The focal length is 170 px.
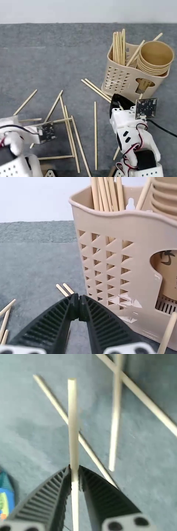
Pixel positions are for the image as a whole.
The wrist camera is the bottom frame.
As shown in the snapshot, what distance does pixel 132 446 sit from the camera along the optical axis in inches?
7.14

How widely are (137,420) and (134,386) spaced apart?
3.2 cm

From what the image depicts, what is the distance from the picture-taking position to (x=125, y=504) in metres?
0.088

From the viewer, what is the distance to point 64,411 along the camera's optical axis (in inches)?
8.76

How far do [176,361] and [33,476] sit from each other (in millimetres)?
340

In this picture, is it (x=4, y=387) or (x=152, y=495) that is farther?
(x=4, y=387)

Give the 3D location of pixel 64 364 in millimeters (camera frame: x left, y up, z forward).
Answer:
(27, 88, 189)

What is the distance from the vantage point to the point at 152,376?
0.141m

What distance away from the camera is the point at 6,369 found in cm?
26.2

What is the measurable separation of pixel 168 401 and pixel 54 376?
0.444 feet

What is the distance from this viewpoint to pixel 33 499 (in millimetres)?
91

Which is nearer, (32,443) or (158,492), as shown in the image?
(158,492)

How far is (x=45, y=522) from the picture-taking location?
0.077 meters

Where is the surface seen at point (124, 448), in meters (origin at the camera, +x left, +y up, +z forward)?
(-0.041, -0.006, 0.189)

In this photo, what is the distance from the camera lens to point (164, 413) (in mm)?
148

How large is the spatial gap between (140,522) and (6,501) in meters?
0.404

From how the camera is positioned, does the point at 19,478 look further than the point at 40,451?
Yes

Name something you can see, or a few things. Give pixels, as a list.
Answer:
- wooden chopstick [72, 420]
